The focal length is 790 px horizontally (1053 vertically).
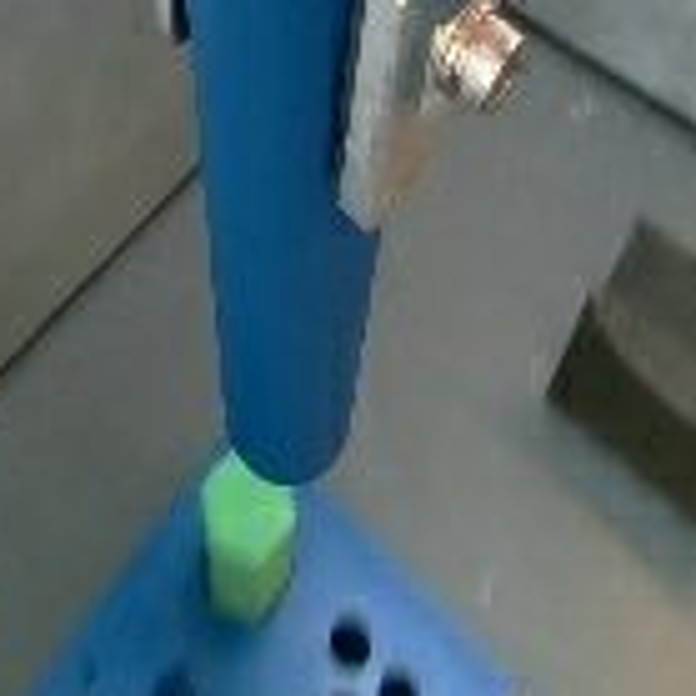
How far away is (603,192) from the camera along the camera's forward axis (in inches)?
22.61

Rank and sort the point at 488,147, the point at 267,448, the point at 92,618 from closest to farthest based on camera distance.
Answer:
the point at 267,448 < the point at 92,618 < the point at 488,147

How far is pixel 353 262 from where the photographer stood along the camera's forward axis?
171 mm

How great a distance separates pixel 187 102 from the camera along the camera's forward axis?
0.53 m

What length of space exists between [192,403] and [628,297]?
27.9 centimetres

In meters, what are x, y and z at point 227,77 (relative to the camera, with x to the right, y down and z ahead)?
(-0.020, -0.035, 0.131)

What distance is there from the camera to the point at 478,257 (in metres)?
0.54

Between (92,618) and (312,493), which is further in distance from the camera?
(312,493)

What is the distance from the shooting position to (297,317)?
0.18 metres

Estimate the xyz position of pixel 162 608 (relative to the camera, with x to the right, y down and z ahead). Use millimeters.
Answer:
(-86, 90, 363)

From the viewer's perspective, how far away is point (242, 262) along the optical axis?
0.547ft

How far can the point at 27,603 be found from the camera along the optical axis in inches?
15.86

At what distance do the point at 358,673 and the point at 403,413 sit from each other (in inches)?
5.67

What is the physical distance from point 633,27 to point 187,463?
41.8 centimetres

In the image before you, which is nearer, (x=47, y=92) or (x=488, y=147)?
(x=47, y=92)

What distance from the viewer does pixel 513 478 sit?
47.0cm

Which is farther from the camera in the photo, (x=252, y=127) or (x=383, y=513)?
(x=383, y=513)

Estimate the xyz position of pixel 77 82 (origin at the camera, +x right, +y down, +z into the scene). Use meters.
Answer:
(-0.171, -0.126, 0.472)

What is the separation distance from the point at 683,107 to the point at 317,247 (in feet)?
1.72

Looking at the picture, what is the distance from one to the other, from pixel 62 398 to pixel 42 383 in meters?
0.02

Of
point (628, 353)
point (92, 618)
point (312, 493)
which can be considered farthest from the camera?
point (628, 353)

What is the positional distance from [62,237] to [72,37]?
0.315ft

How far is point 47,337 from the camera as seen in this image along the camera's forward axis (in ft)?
1.55
